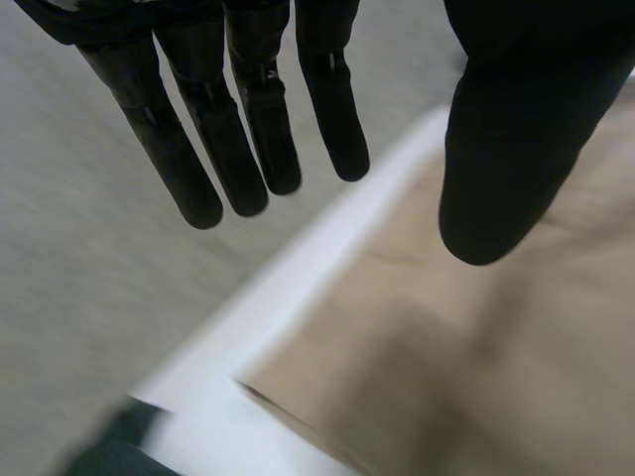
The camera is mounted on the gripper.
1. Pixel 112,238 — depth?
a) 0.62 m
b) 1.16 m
a) 0.62 m
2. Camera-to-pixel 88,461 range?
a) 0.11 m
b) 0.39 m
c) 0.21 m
b) 0.39 m
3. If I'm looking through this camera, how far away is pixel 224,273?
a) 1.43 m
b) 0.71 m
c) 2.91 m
b) 0.71 m
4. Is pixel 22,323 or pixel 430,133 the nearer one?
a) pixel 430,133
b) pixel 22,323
b) pixel 22,323
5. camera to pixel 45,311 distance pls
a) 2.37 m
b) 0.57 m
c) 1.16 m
b) 0.57 m
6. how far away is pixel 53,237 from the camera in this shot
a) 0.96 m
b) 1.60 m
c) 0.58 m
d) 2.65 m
c) 0.58 m
